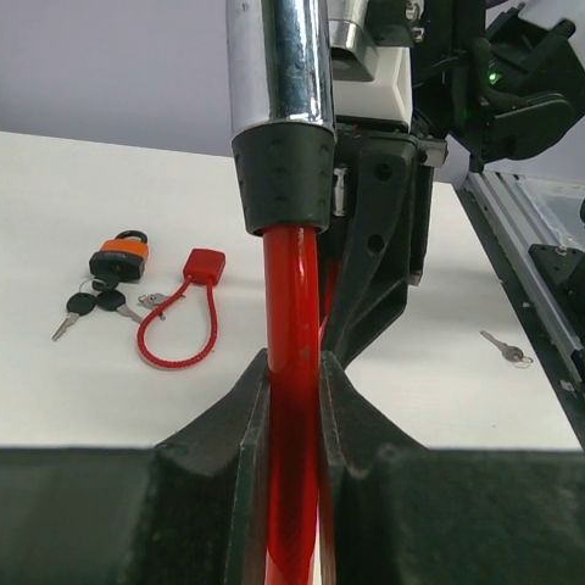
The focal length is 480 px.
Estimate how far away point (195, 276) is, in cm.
43.9
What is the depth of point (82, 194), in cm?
54.2
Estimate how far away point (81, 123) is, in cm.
67.9
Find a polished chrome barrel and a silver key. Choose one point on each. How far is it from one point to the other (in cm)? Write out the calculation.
Polished chrome barrel: pixel (277, 37), depth: about 9.5 cm
Silver key: pixel (513, 354), depth: about 43.1 cm
Gap across the image: about 22.0 cm
Depth gap = 43.1 - 9.5 = 33.6 cm
Total distance = sqrt(gap across the image^2 + depth gap^2) = sqrt(22.0^2 + 33.6^2) = 40.2 cm
